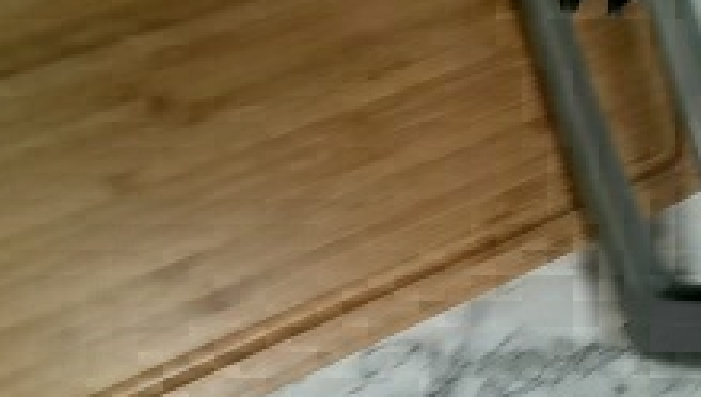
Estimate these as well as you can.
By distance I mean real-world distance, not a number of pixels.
How far off is point (190, 267) from point (164, 81)? around 2.7 inches
What depth does the camera see point (91, 11) at? around 14.1 inches
Where along the depth axis is point (548, 145), counting from the camera? around 15.2 inches
What's the depth of point (190, 267) in this frame? around 14.0 inches
